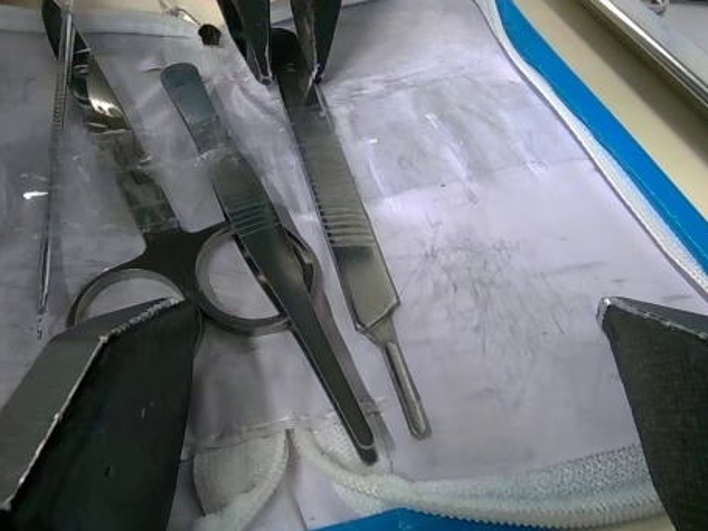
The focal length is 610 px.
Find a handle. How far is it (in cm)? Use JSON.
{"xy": [404, 384], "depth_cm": 9.6}
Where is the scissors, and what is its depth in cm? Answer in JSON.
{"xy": [173, 256], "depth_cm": 11.2}
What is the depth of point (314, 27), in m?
0.150
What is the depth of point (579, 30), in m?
0.178
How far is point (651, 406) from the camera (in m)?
0.086
